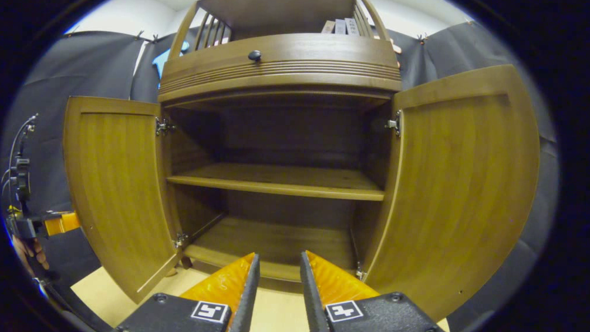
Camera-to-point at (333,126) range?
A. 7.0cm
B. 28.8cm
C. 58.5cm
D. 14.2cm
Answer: C
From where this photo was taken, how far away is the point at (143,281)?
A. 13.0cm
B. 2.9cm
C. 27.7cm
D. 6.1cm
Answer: C
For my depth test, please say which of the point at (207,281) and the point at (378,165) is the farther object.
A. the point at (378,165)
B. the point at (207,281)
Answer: A
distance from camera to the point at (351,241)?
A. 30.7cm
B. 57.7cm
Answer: B
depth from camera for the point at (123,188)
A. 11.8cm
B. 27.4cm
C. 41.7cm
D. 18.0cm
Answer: B
